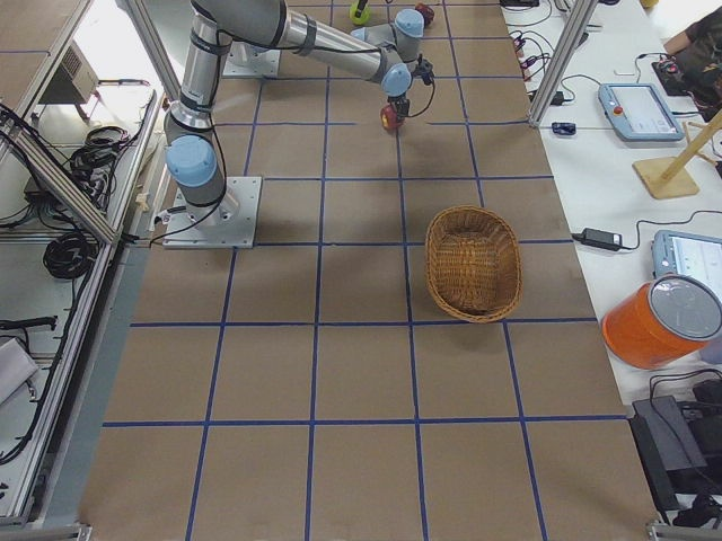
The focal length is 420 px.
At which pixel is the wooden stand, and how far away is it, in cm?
(669, 177), 136.6 cm
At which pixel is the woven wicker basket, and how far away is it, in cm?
(474, 264), 112.4 cm
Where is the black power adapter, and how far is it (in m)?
(588, 236), 1.264 m
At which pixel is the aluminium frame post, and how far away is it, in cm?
(579, 23), 110.0 cm
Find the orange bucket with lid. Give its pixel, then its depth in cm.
(669, 320), 91.8 cm
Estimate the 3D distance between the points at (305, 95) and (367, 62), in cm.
60.2
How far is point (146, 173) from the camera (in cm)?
234.2
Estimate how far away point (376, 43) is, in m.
1.04
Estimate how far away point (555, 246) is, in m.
1.17
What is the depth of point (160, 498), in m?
0.87
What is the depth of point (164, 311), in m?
1.08
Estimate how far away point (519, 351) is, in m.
1.02
